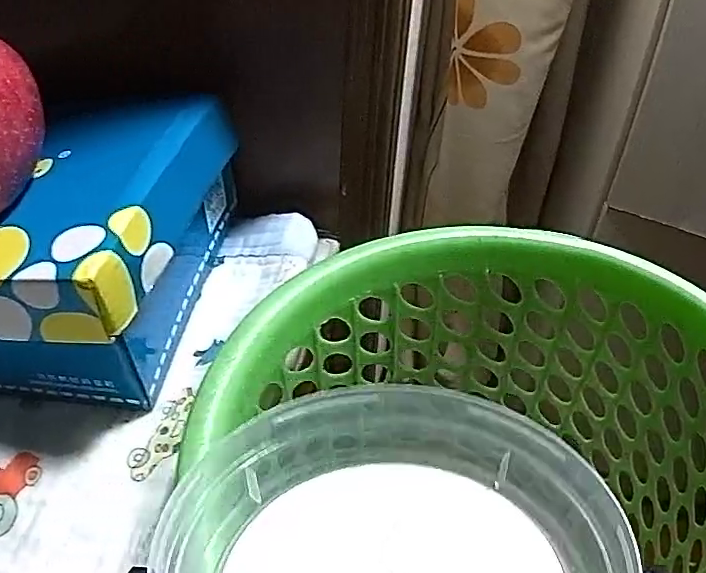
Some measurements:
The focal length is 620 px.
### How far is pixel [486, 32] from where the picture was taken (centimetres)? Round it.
56 cm.

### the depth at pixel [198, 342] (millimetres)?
298 mm.

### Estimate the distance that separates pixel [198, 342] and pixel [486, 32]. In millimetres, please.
434 mm.

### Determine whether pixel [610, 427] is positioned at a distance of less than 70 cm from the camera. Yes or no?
Yes.

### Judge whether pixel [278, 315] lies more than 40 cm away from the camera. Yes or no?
No.

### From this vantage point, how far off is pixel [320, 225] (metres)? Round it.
0.37 m.

